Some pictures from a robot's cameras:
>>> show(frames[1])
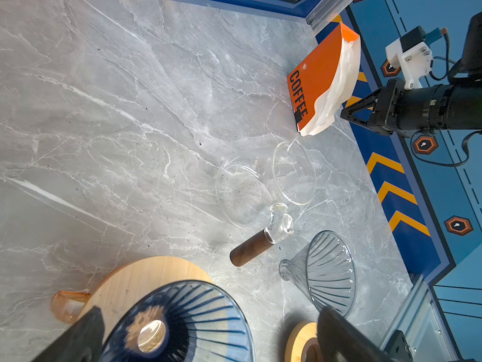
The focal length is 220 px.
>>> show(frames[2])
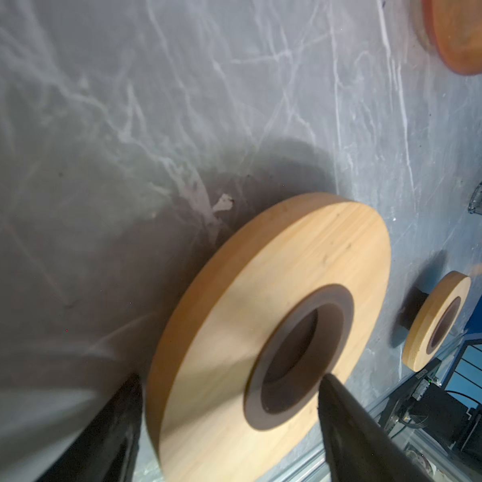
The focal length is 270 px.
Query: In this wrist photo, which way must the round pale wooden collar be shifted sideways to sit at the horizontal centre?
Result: Left
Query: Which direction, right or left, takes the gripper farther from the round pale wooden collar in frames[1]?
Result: Right
